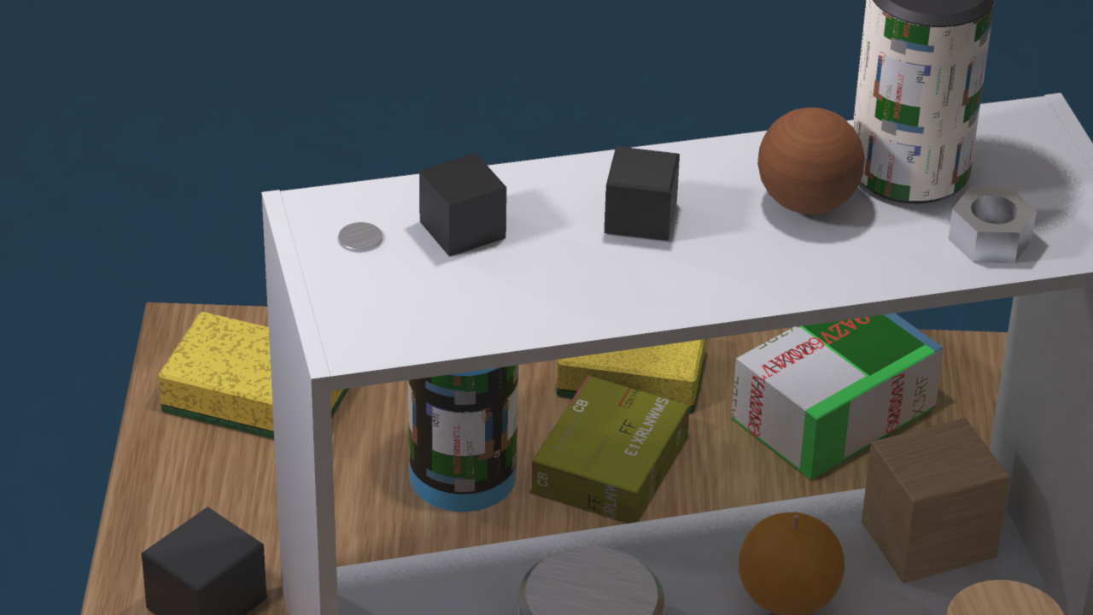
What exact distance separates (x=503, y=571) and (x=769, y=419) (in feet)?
0.68

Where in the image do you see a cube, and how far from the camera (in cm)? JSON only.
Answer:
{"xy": [641, 193], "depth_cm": 155.5}

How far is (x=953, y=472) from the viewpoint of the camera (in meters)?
1.76

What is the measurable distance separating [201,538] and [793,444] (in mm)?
380

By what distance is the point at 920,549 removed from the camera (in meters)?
1.77

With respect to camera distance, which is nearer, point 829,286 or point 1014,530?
point 829,286

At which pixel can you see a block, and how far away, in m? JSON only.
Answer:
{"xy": [205, 569], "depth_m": 1.731}

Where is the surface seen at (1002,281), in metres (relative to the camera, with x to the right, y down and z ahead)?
(0.238, -0.014, 1.554)

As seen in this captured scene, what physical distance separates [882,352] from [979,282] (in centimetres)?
33.7

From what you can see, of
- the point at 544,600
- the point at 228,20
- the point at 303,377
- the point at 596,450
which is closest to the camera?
the point at 303,377

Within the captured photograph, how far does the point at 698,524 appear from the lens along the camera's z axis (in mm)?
1823

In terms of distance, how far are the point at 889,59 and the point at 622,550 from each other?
39.9cm

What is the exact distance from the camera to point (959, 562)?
1794 mm

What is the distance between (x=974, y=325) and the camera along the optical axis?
2.99 metres

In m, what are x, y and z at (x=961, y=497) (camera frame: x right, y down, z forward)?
(0.245, 0.112, 1.757)

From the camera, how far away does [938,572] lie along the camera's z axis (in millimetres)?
1793

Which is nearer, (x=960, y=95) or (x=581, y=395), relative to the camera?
(x=960, y=95)

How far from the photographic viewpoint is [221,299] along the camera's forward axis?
118.08 inches

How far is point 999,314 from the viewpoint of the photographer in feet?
9.86
